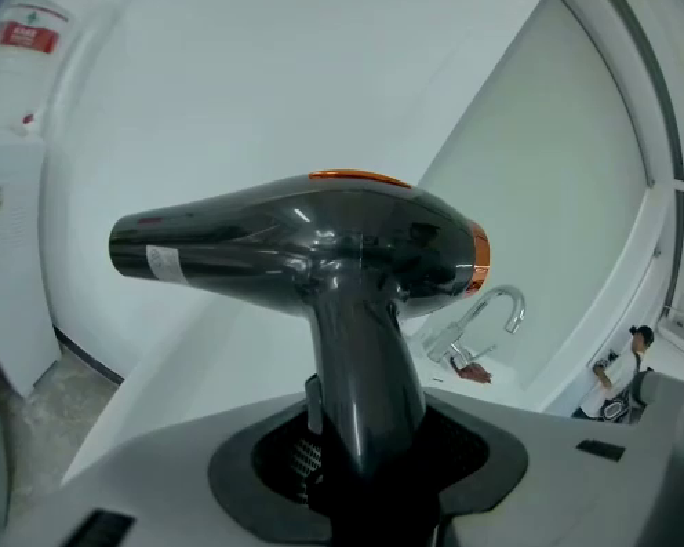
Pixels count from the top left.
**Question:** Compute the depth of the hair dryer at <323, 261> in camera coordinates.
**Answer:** 3.8 in

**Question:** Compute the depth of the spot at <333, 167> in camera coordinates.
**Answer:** 14.4 in

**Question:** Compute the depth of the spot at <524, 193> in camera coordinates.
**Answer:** 21.4 in

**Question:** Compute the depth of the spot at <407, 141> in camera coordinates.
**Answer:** 14.0 in

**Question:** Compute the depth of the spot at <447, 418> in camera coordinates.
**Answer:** 2.6 in

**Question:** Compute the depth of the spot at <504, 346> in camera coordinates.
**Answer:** 31.7 in

